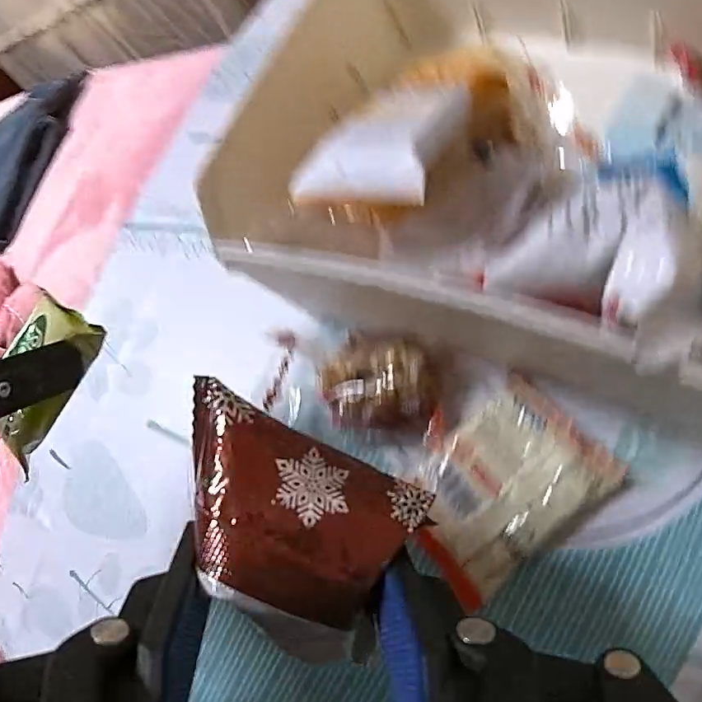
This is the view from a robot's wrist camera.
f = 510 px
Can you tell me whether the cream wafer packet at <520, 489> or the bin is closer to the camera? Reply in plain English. Between the cream wafer packet at <520, 489> and the bin, the one closer to the camera is the bin.
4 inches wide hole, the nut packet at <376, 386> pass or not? Yes
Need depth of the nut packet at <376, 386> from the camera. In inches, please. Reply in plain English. The camera sees the nut packet at <376, 386> at a depth of 8.4 inches.
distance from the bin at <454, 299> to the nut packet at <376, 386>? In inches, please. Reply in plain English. distance from the bin to the nut packet at <376, 386> is roughly 2.7 inches
